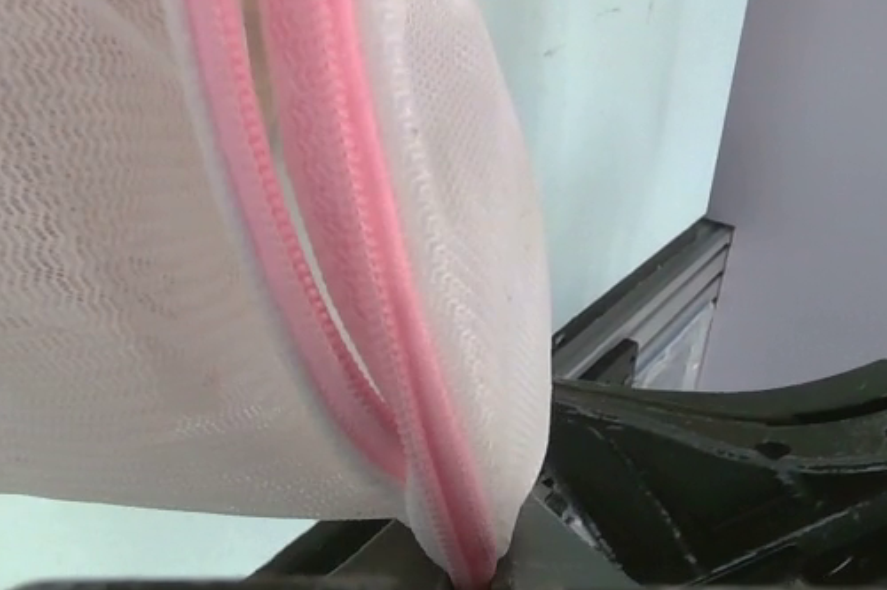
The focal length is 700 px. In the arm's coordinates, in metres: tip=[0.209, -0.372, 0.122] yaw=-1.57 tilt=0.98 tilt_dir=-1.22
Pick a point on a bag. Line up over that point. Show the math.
Bag: pixel (188, 289)
Where the gripper would land: (167, 319)
Offset right in the image ~ -0.043 m, ignoring height (the point only appears right of the landing spot because of the viewpoint)
Offset up in the image ~ 0.054 m
Image right, in the arm's axes = (cos(yaw), sin(yaw)) = (cos(-1.57), sin(-1.57)) = (0.001, -1.000)
Image up, in the arm's axes = (-sin(yaw), cos(yaw)) = (1.000, 0.001)
Move = offset right * image right + offset up * image up = -0.043 * (0.001, -1.000) + 0.054 * (1.000, 0.001) = (0.054, 0.043) m
Target = tip + move = (0.209, -0.372) + (0.054, 0.043) = (0.263, -0.329) m
Length of the move = sqrt(0.054**2 + 0.043**2) = 0.069 m
Lined up before the move (within 0.02 m)? 0.069 >= 0.02, so no
